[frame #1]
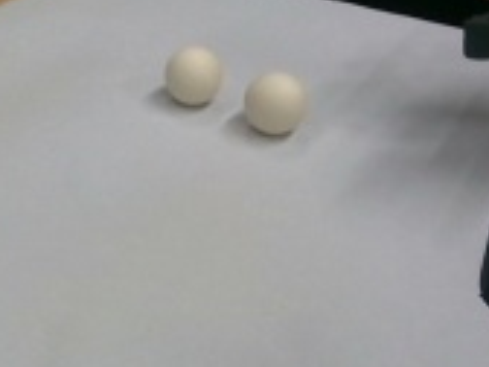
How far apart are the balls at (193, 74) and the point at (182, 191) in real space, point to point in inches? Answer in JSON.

{"value_in": 3.7}

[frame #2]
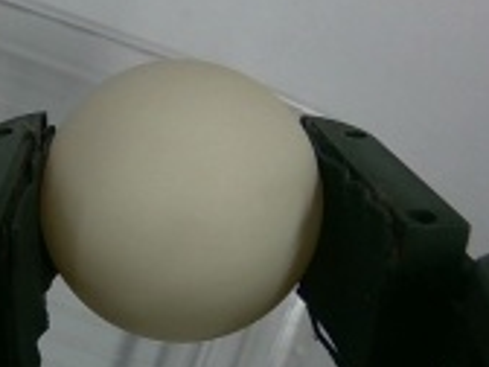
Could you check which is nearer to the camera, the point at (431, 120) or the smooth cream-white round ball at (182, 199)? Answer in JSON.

{"value": "smooth cream-white round ball at (182, 199)"}

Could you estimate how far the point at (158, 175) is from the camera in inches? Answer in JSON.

{"value_in": 2.8}

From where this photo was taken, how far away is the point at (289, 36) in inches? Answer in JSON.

{"value_in": 9.1}

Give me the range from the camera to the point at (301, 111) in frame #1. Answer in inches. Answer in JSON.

{"value_in": 16.4}

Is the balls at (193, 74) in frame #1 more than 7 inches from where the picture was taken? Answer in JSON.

{"value": true}

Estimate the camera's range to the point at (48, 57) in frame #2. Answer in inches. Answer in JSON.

{"value_in": 8.3}

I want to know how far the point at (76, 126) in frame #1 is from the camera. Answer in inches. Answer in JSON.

{"value_in": 16.1}

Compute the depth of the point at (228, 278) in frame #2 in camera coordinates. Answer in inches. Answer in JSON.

{"value_in": 3.0}

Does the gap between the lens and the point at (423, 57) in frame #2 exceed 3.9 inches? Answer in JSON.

{"value": true}

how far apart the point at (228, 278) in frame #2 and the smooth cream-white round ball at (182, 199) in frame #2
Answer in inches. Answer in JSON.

{"value_in": 0.4}

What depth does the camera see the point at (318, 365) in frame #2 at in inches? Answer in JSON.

{"value_in": 9.7}

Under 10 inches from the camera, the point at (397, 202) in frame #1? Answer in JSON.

{"value": false}

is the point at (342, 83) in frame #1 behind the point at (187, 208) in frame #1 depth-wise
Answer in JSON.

{"value": true}

